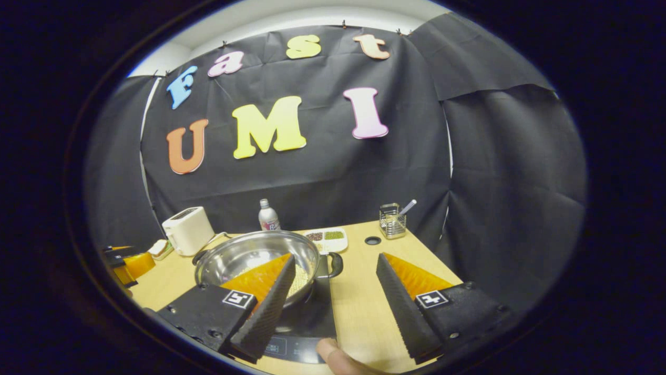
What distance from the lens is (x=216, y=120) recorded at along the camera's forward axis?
0.650 metres

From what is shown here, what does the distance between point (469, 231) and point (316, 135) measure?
0.920 meters

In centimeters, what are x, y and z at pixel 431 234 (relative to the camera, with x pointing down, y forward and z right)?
(30.3, 81.7, 57.2)

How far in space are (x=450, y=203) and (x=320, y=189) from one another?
2.315ft

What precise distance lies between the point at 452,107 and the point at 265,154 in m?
0.982

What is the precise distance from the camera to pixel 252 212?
0.755 m

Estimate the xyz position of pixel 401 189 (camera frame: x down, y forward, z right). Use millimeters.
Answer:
(10, 769, 331)

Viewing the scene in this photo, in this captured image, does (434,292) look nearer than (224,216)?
Yes

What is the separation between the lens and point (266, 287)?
8.6 centimetres

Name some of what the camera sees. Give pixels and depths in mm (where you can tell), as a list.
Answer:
- white divided dish [328, 239]: 556 mm
- wire caddy [390, 220]

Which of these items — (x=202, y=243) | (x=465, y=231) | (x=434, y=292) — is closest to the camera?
(x=434, y=292)

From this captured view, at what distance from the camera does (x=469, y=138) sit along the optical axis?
22.18 inches

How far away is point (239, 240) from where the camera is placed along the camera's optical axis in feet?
1.133

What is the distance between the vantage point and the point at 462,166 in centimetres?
64.3

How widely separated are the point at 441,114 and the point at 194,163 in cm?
136.8

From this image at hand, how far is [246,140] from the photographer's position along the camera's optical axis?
71.3 cm

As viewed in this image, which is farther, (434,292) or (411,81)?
(411,81)

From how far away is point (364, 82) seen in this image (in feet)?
2.266
